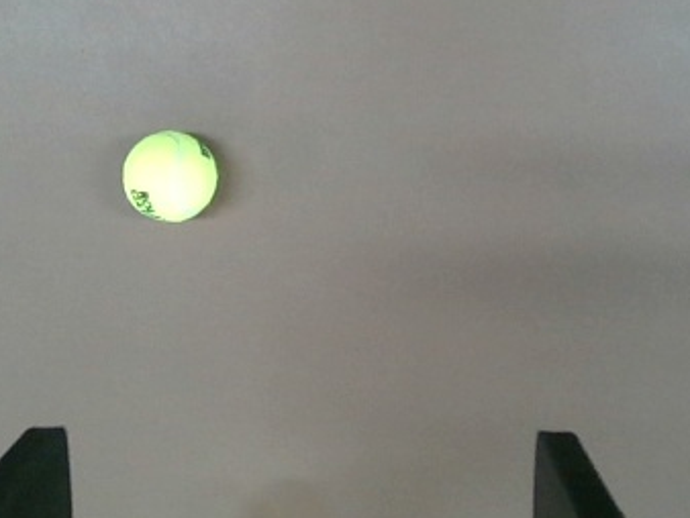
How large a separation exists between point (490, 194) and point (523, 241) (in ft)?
0.153

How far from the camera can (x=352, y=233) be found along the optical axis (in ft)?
2.069

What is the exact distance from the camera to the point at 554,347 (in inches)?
25.76

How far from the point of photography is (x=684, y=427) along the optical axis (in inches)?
26.47

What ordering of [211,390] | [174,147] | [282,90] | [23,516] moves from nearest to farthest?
[23,516]
[174,147]
[282,90]
[211,390]

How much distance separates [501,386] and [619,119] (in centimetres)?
23.6

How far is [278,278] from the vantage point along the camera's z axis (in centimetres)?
63.9

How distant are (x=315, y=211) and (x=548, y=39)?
22.5 cm

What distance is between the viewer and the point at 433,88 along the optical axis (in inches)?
23.83

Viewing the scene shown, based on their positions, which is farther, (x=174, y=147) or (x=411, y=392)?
(x=411, y=392)

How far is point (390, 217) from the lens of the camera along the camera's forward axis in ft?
2.060

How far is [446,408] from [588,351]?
0.126 metres

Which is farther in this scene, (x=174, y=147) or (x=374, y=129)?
(x=374, y=129)

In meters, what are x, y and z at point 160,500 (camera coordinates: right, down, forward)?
(-0.154, 0.200, 0.684)

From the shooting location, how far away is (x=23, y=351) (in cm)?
65.1

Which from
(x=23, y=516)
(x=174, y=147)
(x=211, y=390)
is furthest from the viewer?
(x=211, y=390)

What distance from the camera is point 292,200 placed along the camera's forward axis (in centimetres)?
62.4

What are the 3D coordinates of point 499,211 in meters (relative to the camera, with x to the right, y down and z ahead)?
(0.122, -0.039, 0.628)

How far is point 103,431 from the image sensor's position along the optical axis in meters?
0.668

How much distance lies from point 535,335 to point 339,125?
23.3 centimetres

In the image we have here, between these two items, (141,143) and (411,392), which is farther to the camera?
(411,392)

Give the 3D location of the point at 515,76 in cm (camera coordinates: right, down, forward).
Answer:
(13.3, -14.2, 60.4)

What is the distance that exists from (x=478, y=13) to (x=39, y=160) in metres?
0.360
